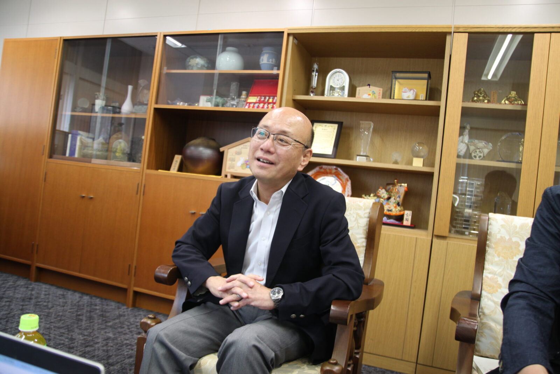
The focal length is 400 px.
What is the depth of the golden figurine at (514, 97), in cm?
230.7
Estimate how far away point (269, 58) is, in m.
2.791
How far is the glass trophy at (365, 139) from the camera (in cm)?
281.4
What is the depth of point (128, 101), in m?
3.180
